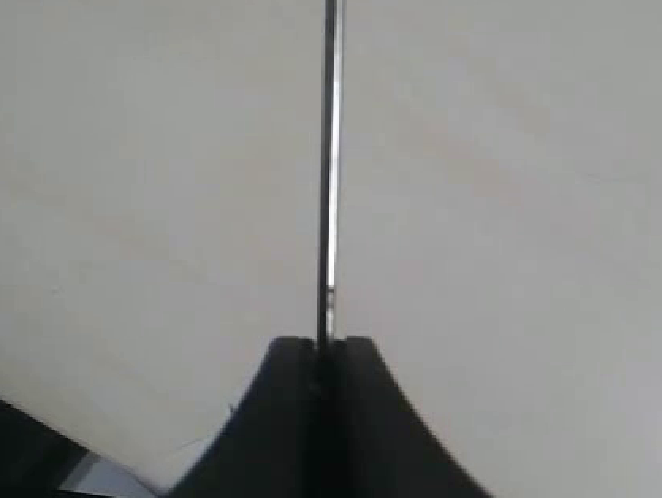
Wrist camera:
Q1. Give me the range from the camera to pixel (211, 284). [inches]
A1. I'd say 12.1in.

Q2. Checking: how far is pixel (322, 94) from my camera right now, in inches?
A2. Around 11.8in.

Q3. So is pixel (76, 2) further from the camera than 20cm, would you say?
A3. yes

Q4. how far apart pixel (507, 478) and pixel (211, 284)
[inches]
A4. That's roughly 5.6in.

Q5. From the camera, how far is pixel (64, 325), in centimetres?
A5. It's roughly 30.5cm from the lens.

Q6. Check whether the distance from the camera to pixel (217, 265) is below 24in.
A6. yes

